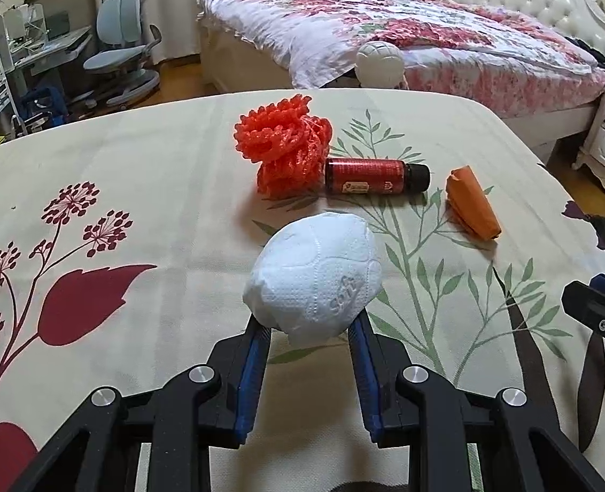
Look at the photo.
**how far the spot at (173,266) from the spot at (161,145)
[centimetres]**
14.8 centimetres.

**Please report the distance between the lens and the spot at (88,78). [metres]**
1.954 metres.

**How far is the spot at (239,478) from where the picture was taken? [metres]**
0.106 metres.

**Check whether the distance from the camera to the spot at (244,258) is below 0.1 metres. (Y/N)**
N.

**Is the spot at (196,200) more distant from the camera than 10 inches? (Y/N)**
N.

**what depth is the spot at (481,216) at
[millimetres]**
182 millimetres.

